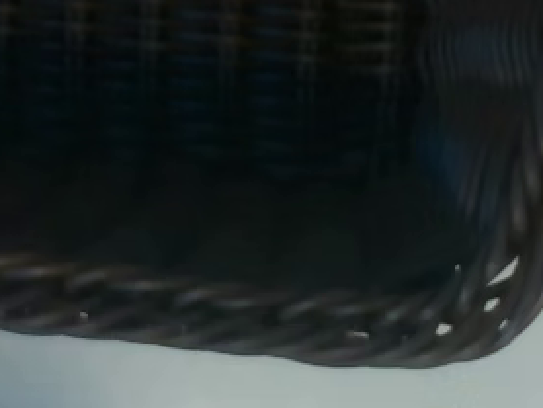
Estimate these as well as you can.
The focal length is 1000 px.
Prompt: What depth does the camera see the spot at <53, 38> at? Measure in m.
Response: In this image, the depth of the spot at <53, 38> is roughly 0.274 m.

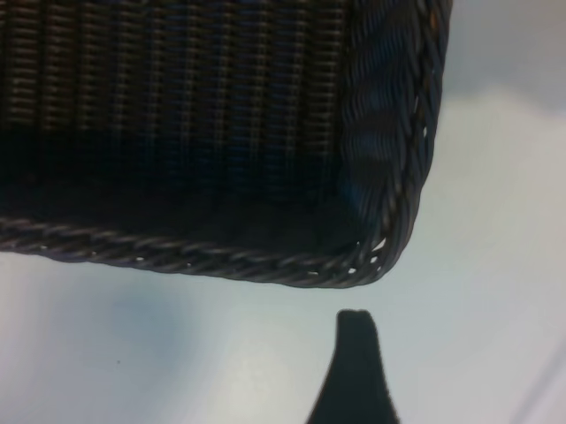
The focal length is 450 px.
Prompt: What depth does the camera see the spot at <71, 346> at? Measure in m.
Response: In this image, the depth of the spot at <71, 346> is roughly 0.313 m.

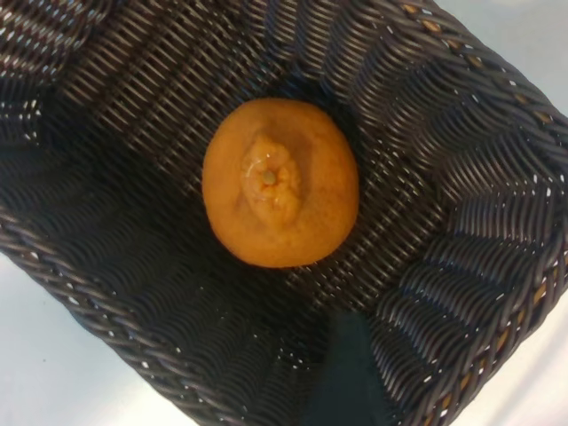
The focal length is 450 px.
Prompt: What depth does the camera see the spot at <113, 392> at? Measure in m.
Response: In this image, the depth of the spot at <113, 392> is roughly 0.315 m.

